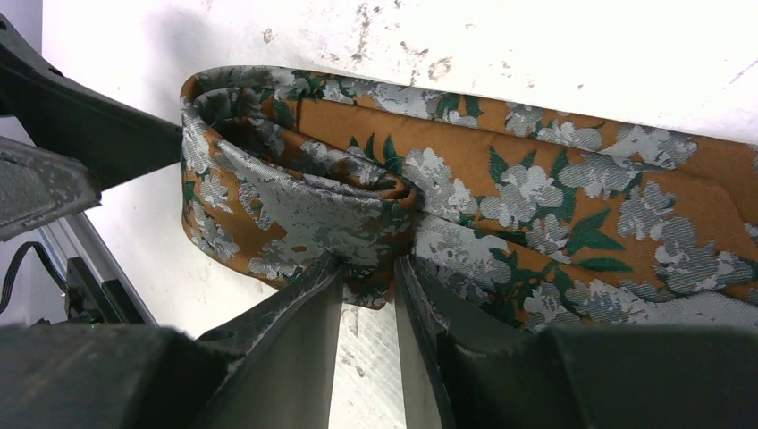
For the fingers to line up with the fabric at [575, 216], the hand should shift 6.0 centimetres to the right.
